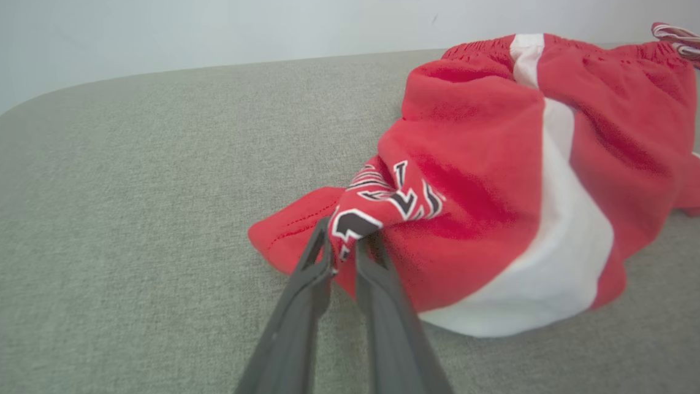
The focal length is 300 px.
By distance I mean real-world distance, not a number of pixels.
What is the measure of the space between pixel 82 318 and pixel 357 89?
25.8 cm

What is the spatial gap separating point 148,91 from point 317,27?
319 millimetres

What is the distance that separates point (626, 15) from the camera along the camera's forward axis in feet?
1.944

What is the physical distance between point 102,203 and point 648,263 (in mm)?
315

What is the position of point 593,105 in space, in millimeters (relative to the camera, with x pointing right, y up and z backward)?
(123, 46, -152)

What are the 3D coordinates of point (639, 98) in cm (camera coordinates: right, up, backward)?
(16.4, 5.6, -16.8)

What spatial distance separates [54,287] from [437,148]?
7.83 inches

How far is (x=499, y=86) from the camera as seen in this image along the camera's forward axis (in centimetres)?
14.8

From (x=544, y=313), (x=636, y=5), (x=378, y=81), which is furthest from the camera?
(x=636, y=5)

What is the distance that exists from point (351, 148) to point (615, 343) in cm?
17.7

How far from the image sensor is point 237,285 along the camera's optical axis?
0.460 feet

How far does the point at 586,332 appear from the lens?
130 mm

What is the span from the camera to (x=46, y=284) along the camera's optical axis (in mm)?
138

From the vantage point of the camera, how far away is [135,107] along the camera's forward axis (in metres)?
0.270

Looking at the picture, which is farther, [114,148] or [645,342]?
[114,148]

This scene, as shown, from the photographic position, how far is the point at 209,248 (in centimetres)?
15.4

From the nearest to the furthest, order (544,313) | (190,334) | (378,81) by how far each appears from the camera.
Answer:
(544,313)
(190,334)
(378,81)

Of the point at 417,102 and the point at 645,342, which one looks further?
the point at 417,102

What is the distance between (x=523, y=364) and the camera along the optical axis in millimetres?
121

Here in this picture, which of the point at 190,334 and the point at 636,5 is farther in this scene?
the point at 636,5

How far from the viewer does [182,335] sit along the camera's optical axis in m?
0.124

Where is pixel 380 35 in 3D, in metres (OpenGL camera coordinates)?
(0.056, 0.287, -0.543)

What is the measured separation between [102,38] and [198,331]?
560 mm
